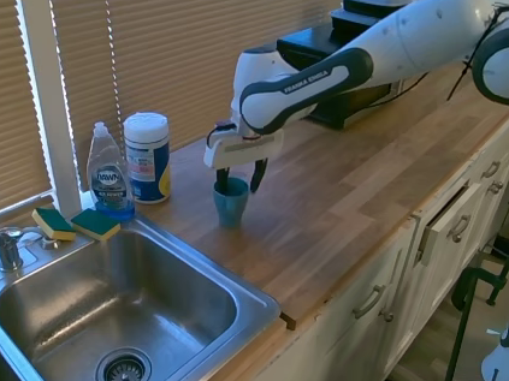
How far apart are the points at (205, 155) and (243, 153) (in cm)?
8.8
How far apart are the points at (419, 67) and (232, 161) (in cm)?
42.6
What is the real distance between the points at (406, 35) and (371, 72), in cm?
7.2
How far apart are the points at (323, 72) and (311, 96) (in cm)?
4.5
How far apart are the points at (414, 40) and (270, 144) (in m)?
0.423
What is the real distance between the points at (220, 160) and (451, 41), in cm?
48.9
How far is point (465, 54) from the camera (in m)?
0.723
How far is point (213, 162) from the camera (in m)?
1.033
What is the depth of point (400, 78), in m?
0.781
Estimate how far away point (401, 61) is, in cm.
74.9
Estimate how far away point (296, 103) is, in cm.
83.2
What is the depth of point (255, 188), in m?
1.149
